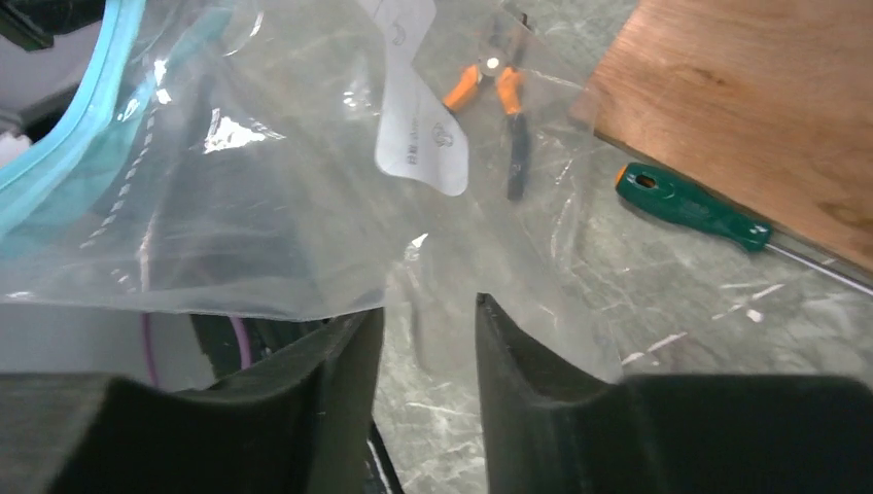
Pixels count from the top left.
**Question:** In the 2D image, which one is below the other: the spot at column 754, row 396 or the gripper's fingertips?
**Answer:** The spot at column 754, row 396 appears below the gripper's fingertips in the 2D image.

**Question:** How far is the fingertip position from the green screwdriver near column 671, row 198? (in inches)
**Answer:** Estimated at 7.1 in.

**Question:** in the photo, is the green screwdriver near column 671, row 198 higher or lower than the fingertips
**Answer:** In the photo, the green screwdriver near column 671, row 198 appears higher than the fingertips.

